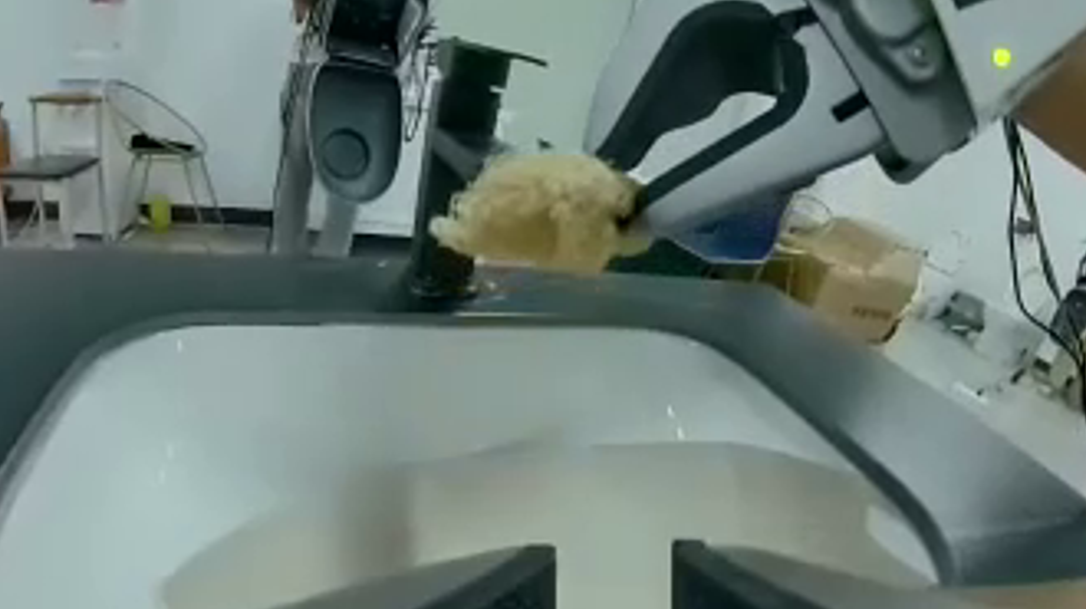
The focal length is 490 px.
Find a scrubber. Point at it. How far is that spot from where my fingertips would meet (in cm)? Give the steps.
Where the fingertips would meet: at (640, 535), depth ≈ 11.0 cm
Scrubber: at (528, 202), depth ≈ 14.9 cm
Forward = object depth − fingertip depth = 14.9 − 11.0 = 3.9 cm
Right of the fingertips ≈ -3.2 cm
Down from the fingertips ≈ -8.5 cm
Straight-line distance = √(forward² + right² + down²) = √(3.9² + (-3.2)² + (-8.5)²) = 9.9 cm
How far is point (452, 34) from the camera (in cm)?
246.0
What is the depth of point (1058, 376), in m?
2.991
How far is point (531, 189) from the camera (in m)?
0.148
